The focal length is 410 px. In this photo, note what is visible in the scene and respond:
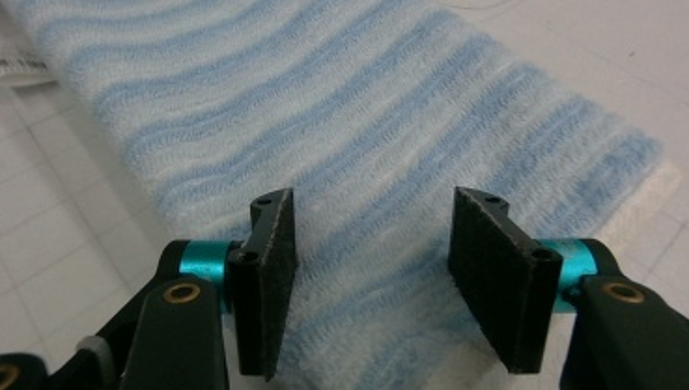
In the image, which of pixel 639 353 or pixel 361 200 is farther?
pixel 361 200

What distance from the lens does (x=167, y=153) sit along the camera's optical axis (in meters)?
0.110

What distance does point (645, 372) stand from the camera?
51mm

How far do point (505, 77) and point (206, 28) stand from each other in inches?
4.52

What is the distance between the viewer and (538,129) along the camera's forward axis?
115 mm

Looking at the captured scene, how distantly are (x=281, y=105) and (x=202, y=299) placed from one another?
0.087m

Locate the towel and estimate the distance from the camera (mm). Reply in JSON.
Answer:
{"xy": [310, 96], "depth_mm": 138}

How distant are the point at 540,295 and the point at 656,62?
0.555 ft

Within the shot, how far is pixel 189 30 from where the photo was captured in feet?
0.530

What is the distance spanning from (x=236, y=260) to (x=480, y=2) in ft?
0.616

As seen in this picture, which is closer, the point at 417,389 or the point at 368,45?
the point at 417,389

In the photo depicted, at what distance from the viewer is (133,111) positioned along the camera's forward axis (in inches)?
4.90

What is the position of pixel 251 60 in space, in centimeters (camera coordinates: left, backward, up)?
(3.5, -15.1, 5.0)

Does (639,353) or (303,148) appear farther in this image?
(303,148)

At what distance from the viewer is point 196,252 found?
0.243ft

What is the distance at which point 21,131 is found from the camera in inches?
5.58

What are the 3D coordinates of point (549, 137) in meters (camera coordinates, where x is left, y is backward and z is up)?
(-0.056, -0.113, 0.016)

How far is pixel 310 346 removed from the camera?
8.3cm
